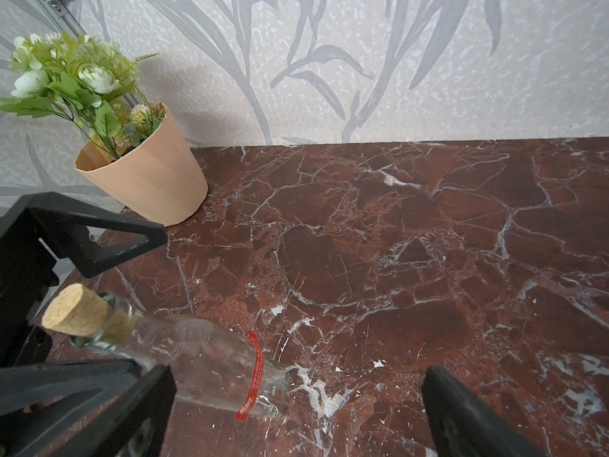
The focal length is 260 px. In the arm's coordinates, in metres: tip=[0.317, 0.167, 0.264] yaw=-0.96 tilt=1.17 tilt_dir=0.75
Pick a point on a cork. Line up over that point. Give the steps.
Cork: at (77, 311)
Spot straight below the gripper: (368, 429)
Offset right in the image ≈ -0.108 m
Offset up in the image ≈ 0.029 m
Image right, in the arm's axes = (cos(yaw), sin(yaw)) = (cos(-0.96), sin(-0.96)) = (0.574, -0.819)
Image up, in the arm's axes = (-sin(yaw), cos(yaw)) = (0.819, 0.574)
Move = offset right × image right + offset up × image up = -0.108 × (0.574, -0.819) + 0.029 × (0.819, 0.574) = (-0.038, 0.105) m
New position = tip + move = (0.317, 0.167) + (-0.038, 0.105) = (0.279, 0.272) m
Length of the move = √((-0.038)² + 0.105²) = 0.112 m
Lined up before moving (within 0.02 m)? 0.112 ≥ 0.02, so no
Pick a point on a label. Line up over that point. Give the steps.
Label: at (255, 392)
Spot straight below the gripper: (368, 429)
Offset right in the image ≈ -0.079 m
Offset up in the image ≈ 0.018 m
Image right, in the arm's axes = (cos(yaw), sin(yaw)) = (cos(-0.96), sin(-0.96)) = (0.574, -0.819)
Image up, in the arm's axes = (-sin(yaw), cos(yaw)) = (0.819, 0.574)
Move = offset right × image right + offset up × image up = -0.079 × (0.574, -0.819) + 0.018 × (0.819, 0.574) = (-0.031, 0.075) m
New position = tip + move = (0.317, 0.167) + (-0.031, 0.075) = (0.286, 0.242) m
Length of the move = √((-0.031)² + 0.075²) = 0.081 m
Lined up before moving (within 0.02 m)? 0.081 ≥ 0.02, so no
